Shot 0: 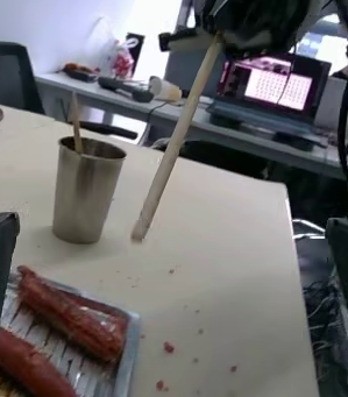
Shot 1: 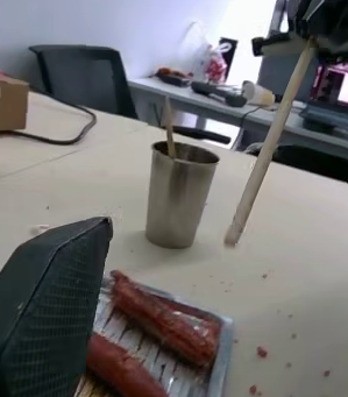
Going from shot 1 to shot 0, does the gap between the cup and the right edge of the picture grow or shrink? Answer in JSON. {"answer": "grow"}
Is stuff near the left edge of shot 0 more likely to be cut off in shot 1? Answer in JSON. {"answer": "no"}
